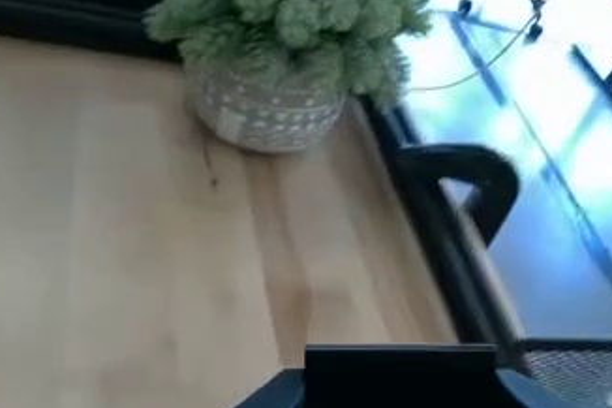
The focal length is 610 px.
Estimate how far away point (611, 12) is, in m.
3.56
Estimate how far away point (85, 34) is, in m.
0.37
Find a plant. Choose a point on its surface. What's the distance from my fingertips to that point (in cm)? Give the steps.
Where the fingertips would meet: pixel (408, 394), depth: about 10.9 cm
Plant: pixel (291, 17), depth: about 27.2 cm
Forward = object depth - fingertip depth = 27.2 - 10.9 = 16.3 cm
Right of the fingertips: about -3.6 cm
Down from the fingertips: about -14.0 cm
Distance = sqrt(forward^2 + right^2 + down^2) = sqrt(16.3^2 + (-3.6)^2 + (-14.0)^2) = 21.8 cm
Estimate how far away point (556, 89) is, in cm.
276.9
